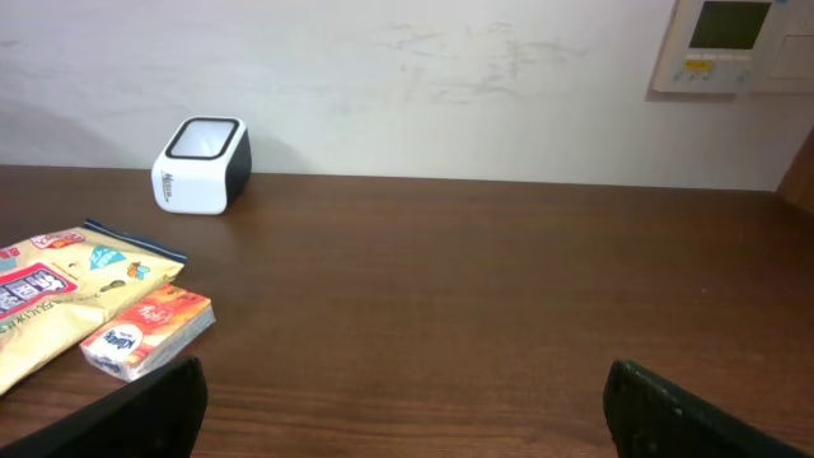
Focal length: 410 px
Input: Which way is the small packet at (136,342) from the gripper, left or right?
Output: left
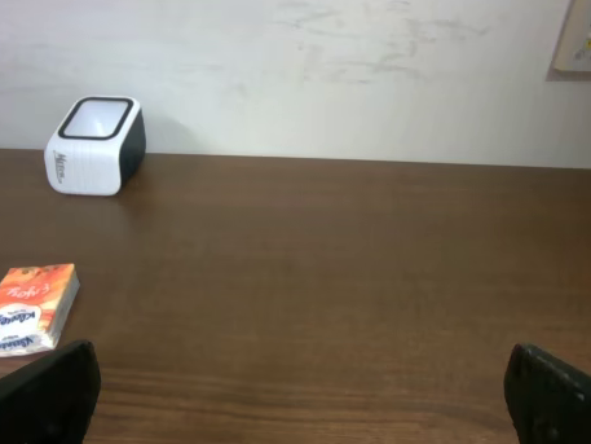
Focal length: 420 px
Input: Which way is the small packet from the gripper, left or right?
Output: left
